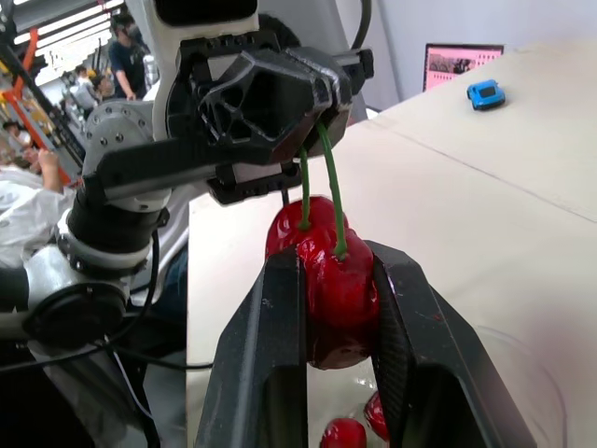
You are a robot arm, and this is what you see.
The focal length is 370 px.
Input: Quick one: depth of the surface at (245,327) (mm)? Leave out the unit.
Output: 64
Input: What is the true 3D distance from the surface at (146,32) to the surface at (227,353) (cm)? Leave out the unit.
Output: 12.3
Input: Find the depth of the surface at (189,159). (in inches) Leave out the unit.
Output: 5.3
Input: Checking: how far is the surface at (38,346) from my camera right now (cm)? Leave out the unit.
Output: 27.7
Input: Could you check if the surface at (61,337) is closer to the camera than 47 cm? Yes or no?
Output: yes
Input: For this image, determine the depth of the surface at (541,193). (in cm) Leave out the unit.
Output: 36.2
